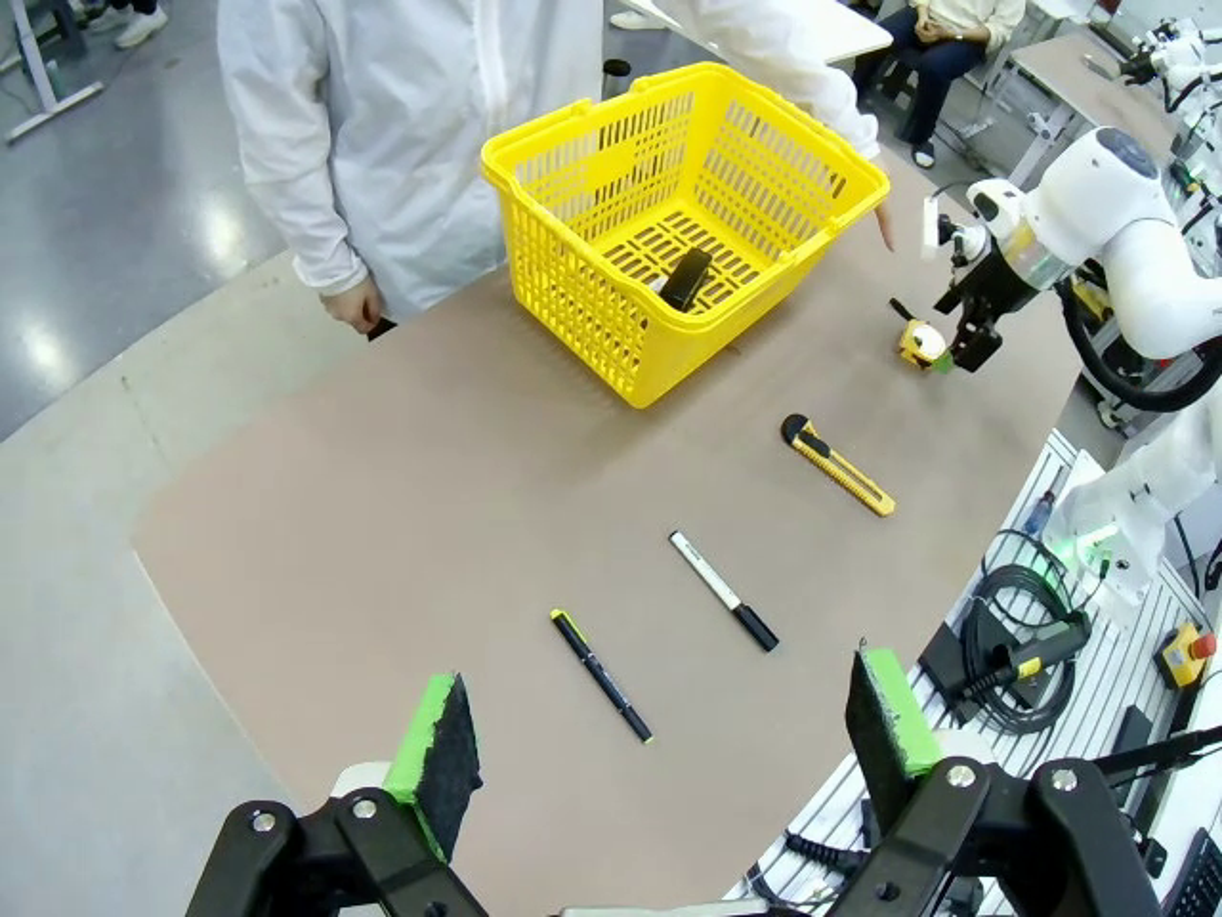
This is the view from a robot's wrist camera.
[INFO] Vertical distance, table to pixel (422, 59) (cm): 23
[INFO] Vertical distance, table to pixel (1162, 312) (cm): 32
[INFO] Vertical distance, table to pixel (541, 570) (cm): 0
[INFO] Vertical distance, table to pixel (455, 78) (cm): 21
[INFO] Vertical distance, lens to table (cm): 56
